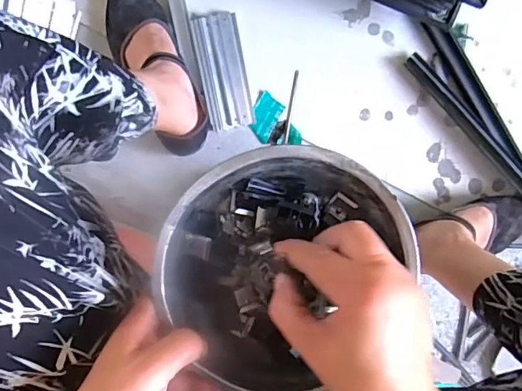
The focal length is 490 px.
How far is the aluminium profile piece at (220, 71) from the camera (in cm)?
72.5
